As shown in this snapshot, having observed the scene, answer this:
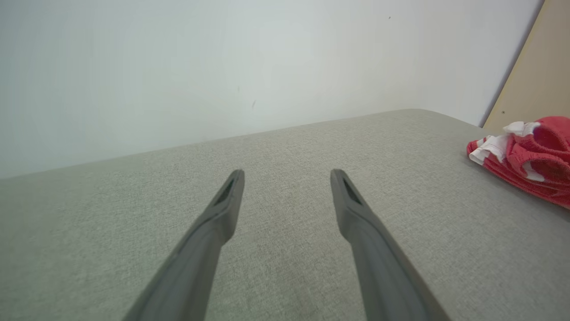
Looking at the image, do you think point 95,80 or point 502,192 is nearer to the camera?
point 502,192

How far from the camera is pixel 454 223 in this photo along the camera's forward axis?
205 mm

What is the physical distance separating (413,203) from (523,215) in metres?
0.115

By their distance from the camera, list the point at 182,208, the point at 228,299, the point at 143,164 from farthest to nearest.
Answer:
the point at 143,164 → the point at 182,208 → the point at 228,299

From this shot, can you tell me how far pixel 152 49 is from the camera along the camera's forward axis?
1.190ft

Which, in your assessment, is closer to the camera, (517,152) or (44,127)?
(517,152)

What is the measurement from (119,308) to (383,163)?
0.303 meters

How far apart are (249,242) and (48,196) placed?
20.4cm

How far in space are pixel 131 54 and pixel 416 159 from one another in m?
0.466

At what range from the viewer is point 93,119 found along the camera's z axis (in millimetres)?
367

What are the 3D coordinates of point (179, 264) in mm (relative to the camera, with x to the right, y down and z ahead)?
(-29, 31, 62)

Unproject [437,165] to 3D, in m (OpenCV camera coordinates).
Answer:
(0.212, 0.015, 0.305)

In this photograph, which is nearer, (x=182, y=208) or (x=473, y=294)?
(x=473, y=294)

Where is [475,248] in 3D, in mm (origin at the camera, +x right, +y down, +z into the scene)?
(159, 78, 180)

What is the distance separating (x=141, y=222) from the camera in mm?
183

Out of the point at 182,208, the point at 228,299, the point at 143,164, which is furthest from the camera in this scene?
the point at 143,164

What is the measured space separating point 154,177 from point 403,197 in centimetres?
27.2

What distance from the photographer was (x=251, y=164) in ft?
0.954

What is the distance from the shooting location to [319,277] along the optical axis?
151 mm

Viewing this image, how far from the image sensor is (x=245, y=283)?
145mm

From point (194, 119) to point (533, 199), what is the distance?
517mm

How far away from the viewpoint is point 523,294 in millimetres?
147

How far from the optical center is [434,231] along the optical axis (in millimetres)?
195
